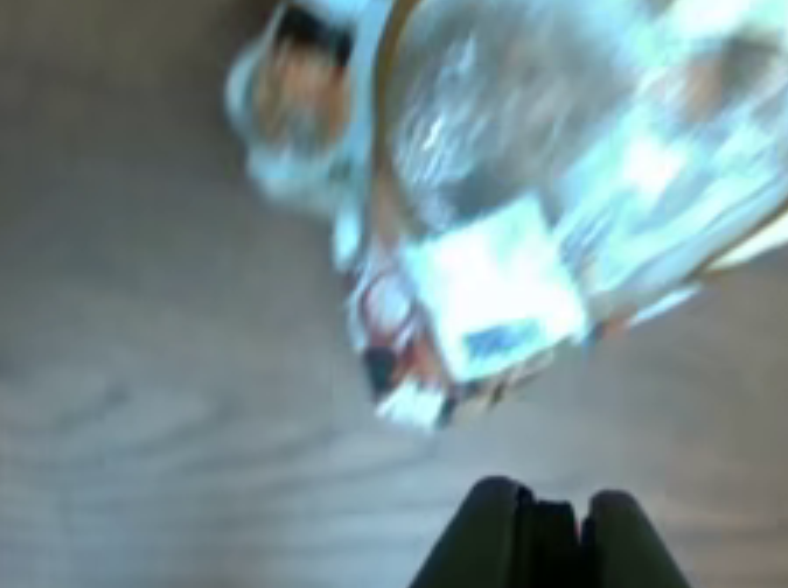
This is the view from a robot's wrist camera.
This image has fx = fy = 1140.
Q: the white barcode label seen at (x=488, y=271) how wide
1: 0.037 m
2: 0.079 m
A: 1
